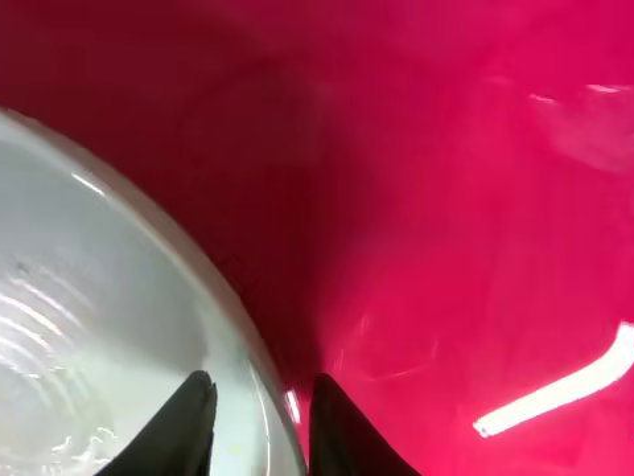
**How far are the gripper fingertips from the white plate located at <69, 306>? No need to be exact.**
0.07 meters

